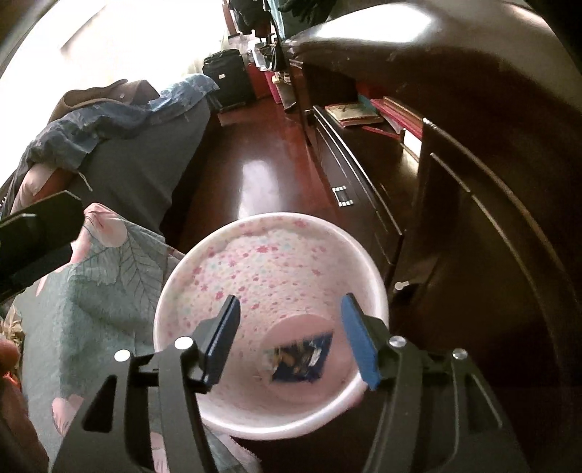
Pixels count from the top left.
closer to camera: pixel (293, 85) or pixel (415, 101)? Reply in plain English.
Of pixel (293, 85) and pixel (415, 101), the one in front from the camera's view is pixel (415, 101).

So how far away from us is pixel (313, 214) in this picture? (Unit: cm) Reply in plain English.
The depth at pixel (313, 214) is 88.1 centimetres.

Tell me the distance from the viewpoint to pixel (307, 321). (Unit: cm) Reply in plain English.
From the viewpoint of this photo, pixel (307, 321) is 38.8 centimetres away.

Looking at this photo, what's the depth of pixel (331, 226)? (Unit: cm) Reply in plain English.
Along the camera's viewing axis, pixel (331, 226) is 21.3 centimetres out.

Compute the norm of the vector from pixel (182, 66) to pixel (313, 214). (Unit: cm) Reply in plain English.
Between pixel (182, 66) and pixel (313, 214), the distance is 267.2 centimetres.

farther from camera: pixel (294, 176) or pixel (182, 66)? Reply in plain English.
In this photo, of pixel (294, 176) and pixel (182, 66), the more distant one is pixel (182, 66).

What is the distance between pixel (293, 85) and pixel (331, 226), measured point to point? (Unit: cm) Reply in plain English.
From pixel (293, 85) to pixel (331, 226) it is 107.9 centimetres.

